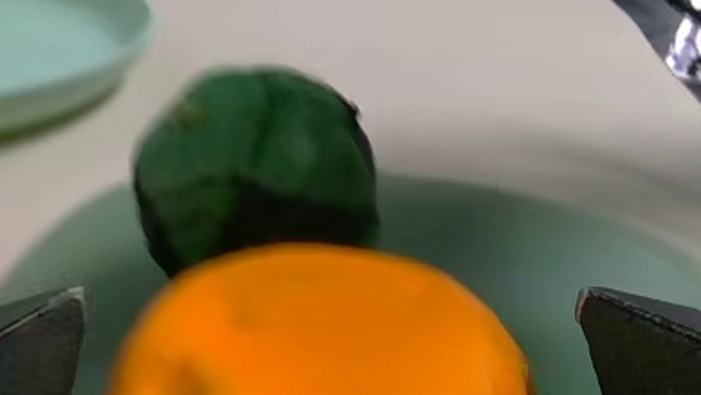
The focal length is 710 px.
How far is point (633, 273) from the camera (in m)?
0.200
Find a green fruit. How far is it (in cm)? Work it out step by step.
Pixel: (258, 159)
Edge pixels: (134, 182), (370, 147)
Apparent size = √((370 − 134)² + (182 − 147)²) = 239 px
Real size ≈ 4.8 cm
Depth = focal length × real size ÷ apparent size = 710 × 4.8 ÷ 239 = 14.3 cm
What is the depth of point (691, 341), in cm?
7.5
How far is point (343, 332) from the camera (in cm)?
8.9
